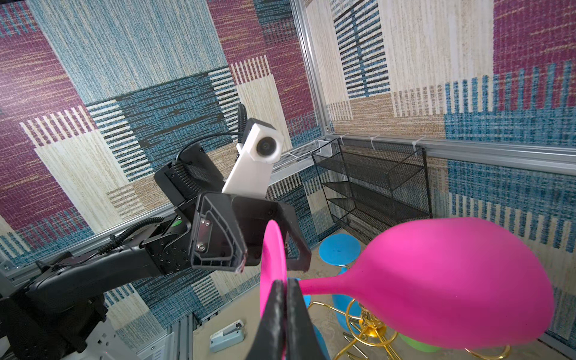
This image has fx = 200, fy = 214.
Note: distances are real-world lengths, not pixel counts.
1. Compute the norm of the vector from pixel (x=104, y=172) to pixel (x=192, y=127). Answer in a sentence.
The distance is about 0.263 m.
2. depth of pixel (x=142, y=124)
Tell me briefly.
Around 0.586 m.
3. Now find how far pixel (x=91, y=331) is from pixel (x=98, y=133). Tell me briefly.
Best guess: 0.461 m.
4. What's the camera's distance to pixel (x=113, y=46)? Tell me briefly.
Looks like 0.528 m.
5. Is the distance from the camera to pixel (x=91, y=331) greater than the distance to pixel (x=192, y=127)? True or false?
False.
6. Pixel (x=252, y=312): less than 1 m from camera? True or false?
True.
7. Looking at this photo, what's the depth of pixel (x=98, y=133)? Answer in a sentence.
It's 0.549 m away.
